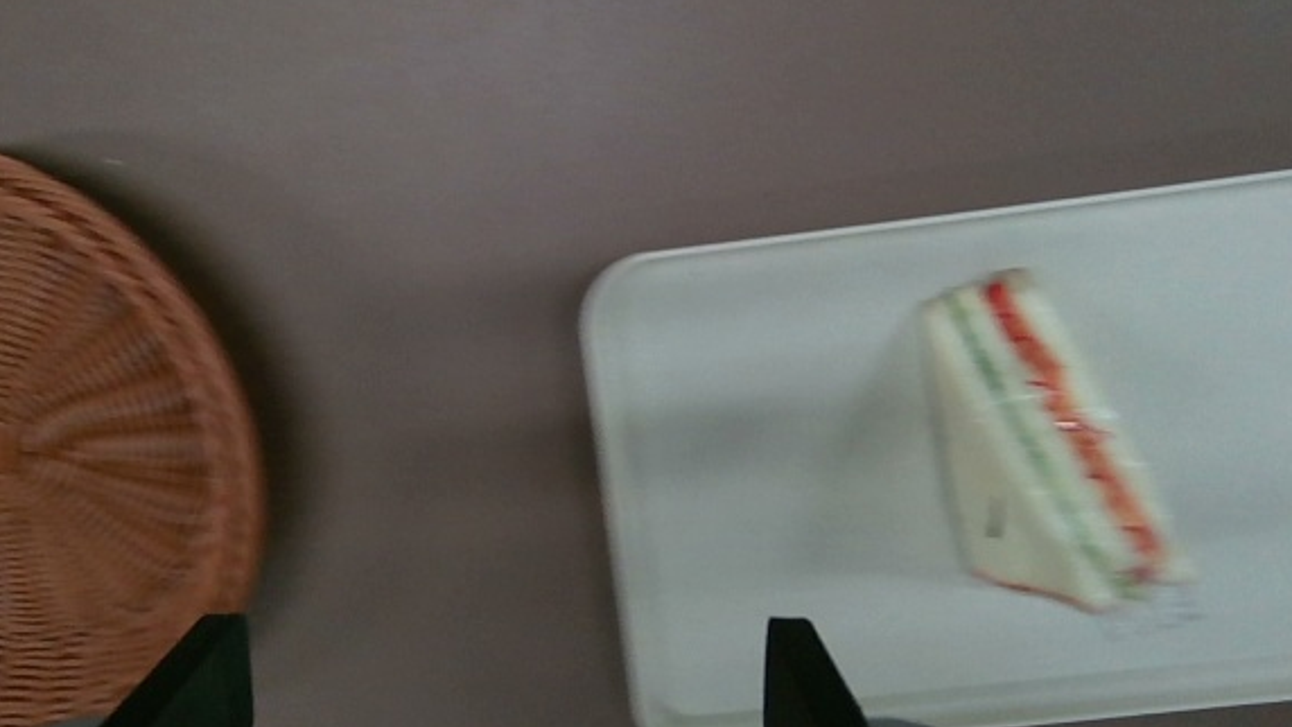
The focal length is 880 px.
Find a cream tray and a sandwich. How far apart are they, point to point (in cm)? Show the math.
Cream tray: at (755, 470), depth: about 42.7 cm
Sandwich: at (1040, 441), depth: about 35.5 cm
Gap in the image plane: about 10.4 cm
Depth gap = 42.7 - 35.5 = 7.2 cm
Total distance = sqrt(gap in the image plane^2 + depth gap^2) = sqrt(10.4^2 + 7.2^2) = 12.6 cm
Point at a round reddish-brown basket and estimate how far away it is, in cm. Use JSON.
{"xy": [12, 448], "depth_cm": 42.1}
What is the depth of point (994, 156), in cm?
39.1
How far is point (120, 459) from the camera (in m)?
0.419
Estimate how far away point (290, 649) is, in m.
0.456
